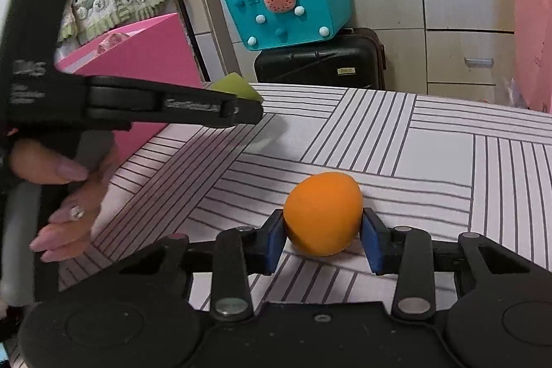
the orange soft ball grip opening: 1.4in
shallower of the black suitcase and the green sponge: The green sponge
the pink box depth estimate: 11.5in
